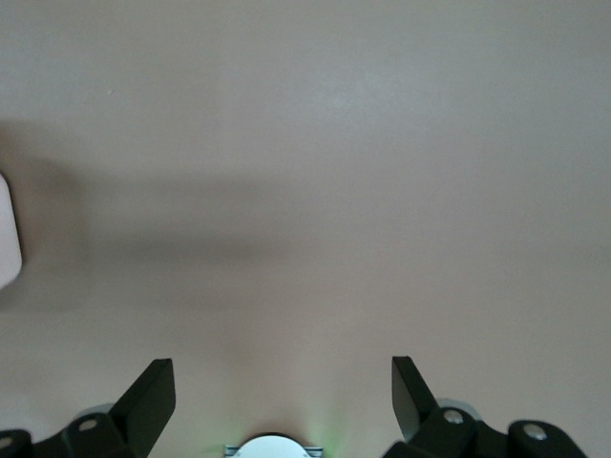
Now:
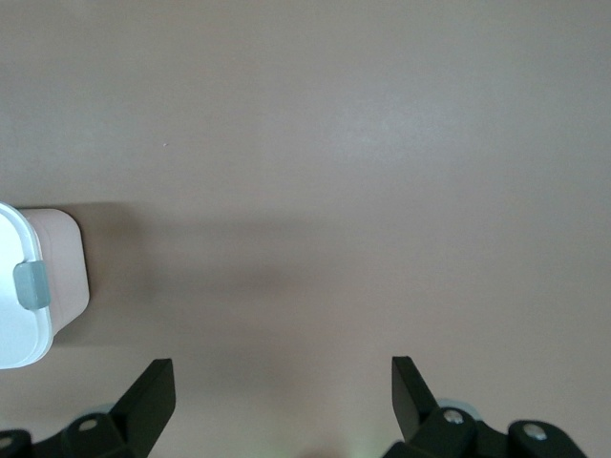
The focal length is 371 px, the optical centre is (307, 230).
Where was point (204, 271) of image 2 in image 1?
[156, 236]
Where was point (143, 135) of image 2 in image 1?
[84, 78]
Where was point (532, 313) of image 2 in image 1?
[492, 290]
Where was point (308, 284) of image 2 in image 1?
[269, 255]
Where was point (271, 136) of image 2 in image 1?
[234, 90]
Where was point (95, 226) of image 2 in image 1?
[28, 181]
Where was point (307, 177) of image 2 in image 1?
[273, 139]
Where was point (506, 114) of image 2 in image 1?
[487, 83]
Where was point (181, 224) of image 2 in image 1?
[130, 184]
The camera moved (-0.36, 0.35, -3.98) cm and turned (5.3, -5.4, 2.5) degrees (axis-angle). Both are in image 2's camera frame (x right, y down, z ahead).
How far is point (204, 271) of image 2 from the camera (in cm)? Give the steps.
In image 1: (156, 236)
Lens distortion: small
Corrected for the turn = (156, 236) rotated by (-5.3, 5.4, -2.5) degrees = (196, 275)
Shift in x = 196 - 204 = -8 px, too small to triangulate
Depth by eye ≈ 63.8 cm
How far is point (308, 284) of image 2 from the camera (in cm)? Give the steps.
In image 1: (269, 255)
Lens distortion: small
Corrected for the turn = (269, 255) rotated by (-5.3, 5.4, -2.5) degrees = (306, 290)
Shift in y = 290 - 284 = 6 px, too small to triangulate
Depth by eye ≈ 63.3 cm
